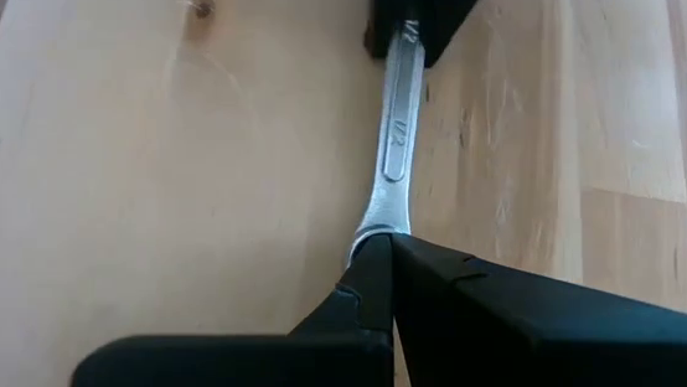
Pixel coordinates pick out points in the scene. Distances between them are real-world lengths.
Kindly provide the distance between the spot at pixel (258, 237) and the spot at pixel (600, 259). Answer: 92 mm
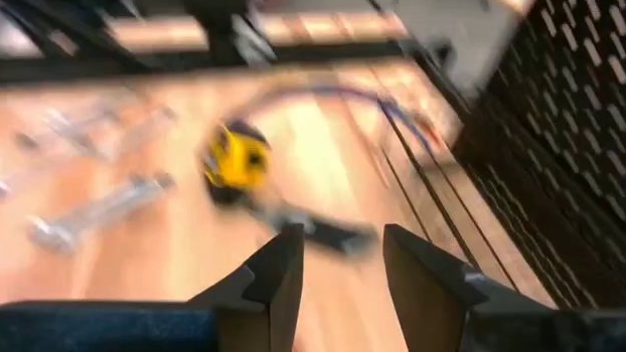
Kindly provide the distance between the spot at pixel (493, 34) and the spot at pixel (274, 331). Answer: 3139 mm
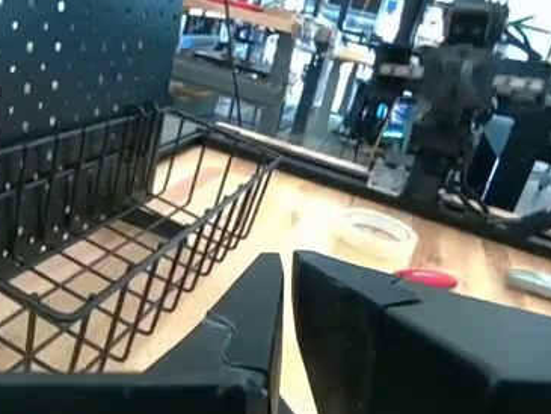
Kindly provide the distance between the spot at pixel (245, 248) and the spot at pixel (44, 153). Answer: 227 mm
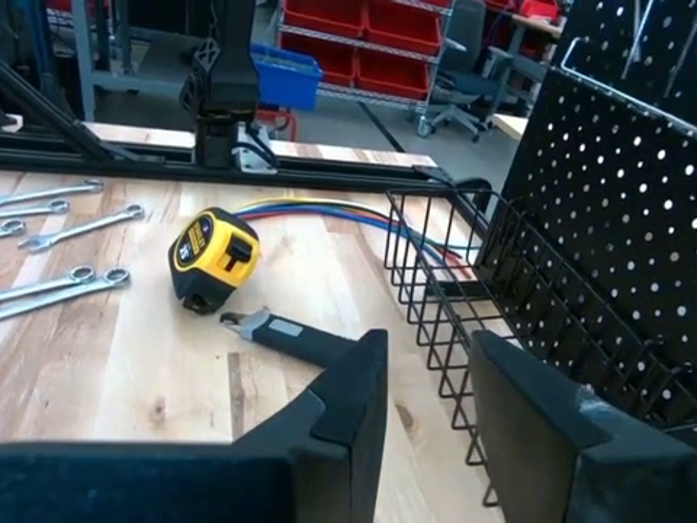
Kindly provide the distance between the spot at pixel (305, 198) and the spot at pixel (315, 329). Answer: 295 mm
